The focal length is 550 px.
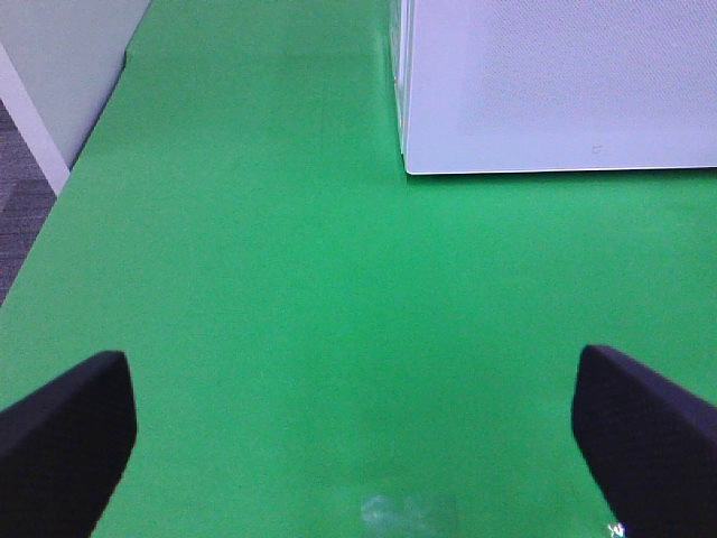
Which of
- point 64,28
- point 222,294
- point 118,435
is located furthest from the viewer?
point 64,28

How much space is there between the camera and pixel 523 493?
35.0cm

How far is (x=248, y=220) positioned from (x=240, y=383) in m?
0.175

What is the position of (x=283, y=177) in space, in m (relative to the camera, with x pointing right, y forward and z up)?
(-0.075, 0.570, 0.069)

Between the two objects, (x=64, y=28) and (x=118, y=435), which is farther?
(x=64, y=28)

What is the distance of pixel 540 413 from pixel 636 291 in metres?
0.144

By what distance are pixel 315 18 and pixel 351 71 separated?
6.38 inches

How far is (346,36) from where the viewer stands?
771 mm

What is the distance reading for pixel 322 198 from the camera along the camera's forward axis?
54.5 centimetres

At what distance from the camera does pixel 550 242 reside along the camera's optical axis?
493 mm

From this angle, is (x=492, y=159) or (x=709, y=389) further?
(x=492, y=159)

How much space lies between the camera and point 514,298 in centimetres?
45.3

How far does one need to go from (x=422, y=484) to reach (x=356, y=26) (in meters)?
0.638

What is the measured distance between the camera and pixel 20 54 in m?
0.554

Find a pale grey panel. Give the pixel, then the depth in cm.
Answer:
(67, 57), 64.1 cm

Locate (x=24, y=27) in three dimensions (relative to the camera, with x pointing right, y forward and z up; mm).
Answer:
(-336, 563, 219)

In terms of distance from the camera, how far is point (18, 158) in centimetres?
165.8

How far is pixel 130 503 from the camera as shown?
1.165 ft
